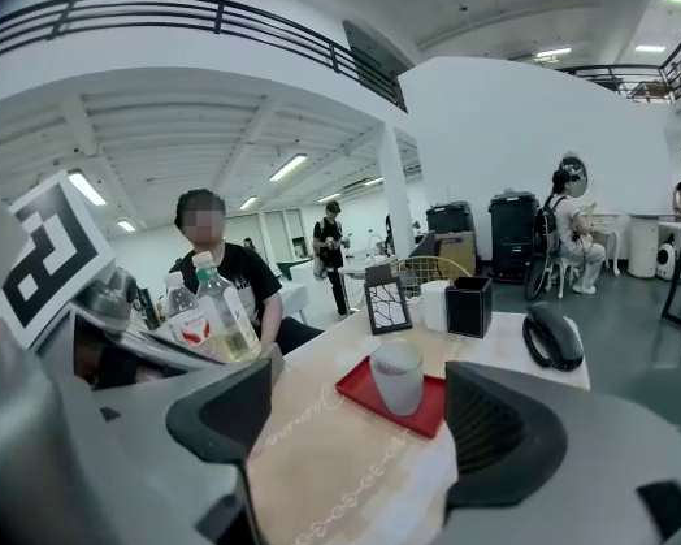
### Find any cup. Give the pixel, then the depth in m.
(x=397, y=377), 0.2 m

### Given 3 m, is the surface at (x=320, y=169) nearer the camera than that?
no

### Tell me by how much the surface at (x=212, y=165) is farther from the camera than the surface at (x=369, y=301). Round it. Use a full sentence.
The additional distance from the camera to the surface at (x=212, y=165), beyond the surface at (x=369, y=301), is 2.1 m.

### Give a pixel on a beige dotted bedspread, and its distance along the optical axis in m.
I can't see the beige dotted bedspread here.

